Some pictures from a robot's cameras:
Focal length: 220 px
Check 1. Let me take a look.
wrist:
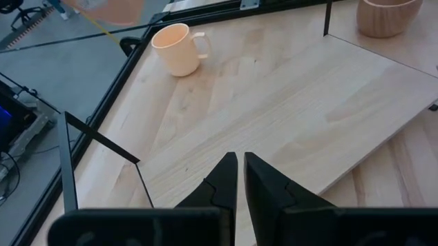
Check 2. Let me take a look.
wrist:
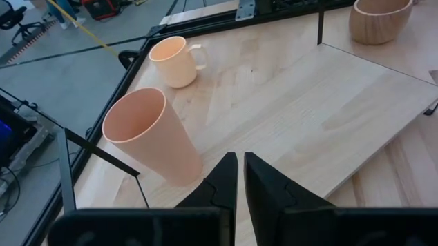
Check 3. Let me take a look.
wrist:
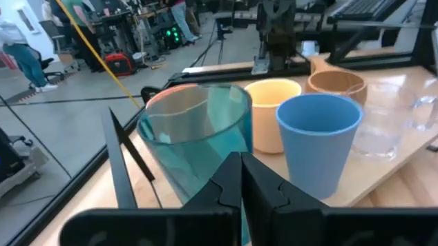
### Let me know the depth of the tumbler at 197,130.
21.9 cm.

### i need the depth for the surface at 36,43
470.4 cm.

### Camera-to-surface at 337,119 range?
24.6 cm.

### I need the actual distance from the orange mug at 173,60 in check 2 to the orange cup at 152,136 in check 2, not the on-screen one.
27.7 cm.

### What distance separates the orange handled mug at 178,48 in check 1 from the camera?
45.7 cm.

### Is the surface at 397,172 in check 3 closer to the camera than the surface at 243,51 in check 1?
Yes.

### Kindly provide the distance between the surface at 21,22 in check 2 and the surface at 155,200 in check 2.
600.2 cm.

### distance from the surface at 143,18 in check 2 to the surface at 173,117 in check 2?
354.0 cm.

